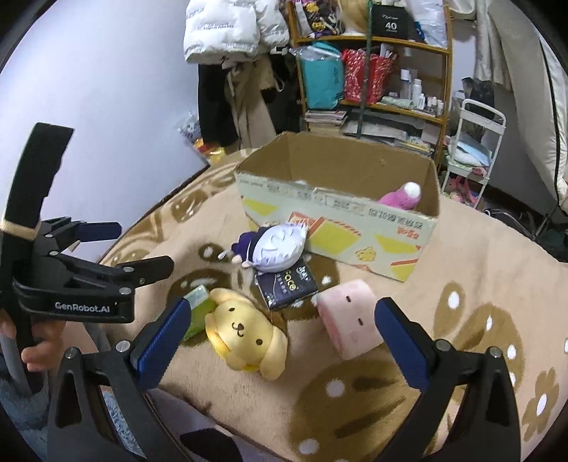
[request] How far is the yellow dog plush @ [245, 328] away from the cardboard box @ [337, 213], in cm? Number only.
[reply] 15.0
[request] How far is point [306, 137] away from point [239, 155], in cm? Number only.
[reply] 31.7
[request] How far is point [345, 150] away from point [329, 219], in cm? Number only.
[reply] 14.3
